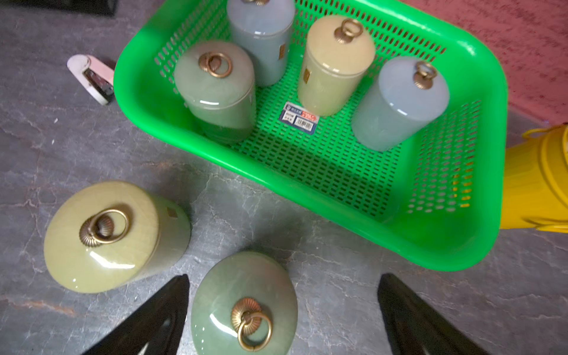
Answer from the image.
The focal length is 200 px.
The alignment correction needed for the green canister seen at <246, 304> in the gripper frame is 3 centimetres to the left and 5 centimetres down.
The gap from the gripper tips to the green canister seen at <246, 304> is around 6 centimetres.
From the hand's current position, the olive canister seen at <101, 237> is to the left.
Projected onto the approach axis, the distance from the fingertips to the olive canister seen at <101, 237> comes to 5 centimetres.
